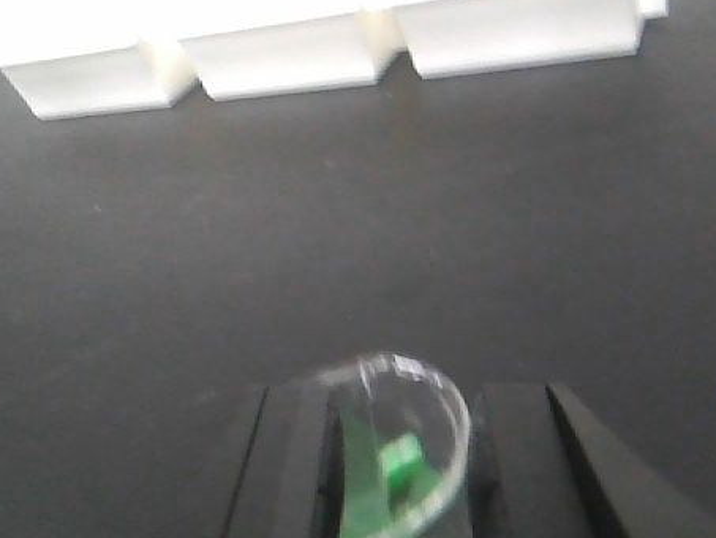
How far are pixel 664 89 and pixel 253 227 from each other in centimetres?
20.8

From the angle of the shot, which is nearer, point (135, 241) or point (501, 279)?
point (501, 279)

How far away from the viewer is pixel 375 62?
46.9cm

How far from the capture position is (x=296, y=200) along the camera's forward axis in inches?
15.12

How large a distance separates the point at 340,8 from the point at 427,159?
0.115 metres

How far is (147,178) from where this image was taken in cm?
45.8

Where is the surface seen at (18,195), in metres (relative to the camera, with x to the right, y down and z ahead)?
(-0.209, -0.046, 0.495)

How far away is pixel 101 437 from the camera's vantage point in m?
0.282

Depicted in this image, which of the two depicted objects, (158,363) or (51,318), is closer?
(158,363)

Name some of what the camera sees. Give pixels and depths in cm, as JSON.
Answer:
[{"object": "green spoon", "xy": [405, 470], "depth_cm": 21.1}]

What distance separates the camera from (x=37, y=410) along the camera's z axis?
1.006 feet

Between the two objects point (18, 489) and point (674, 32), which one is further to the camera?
point (674, 32)

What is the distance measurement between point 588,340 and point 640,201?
3.16 inches

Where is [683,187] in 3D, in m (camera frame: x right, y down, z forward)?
(0.128, -0.032, 0.298)

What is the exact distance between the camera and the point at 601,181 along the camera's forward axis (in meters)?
0.317

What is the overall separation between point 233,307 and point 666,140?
0.648ft

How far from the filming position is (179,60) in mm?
547

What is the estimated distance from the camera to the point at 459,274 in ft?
0.972
